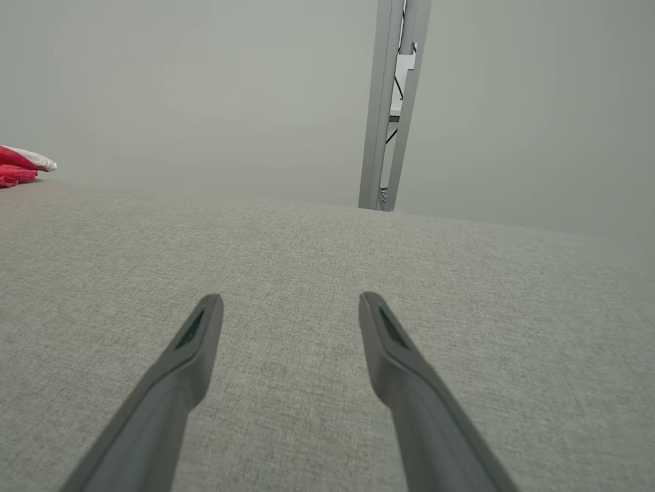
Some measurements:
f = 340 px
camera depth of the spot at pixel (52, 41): 54 centimeters
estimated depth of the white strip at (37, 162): 42 centimeters
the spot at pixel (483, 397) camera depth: 15 centimeters
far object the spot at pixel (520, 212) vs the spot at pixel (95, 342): the spot at pixel (520, 212)
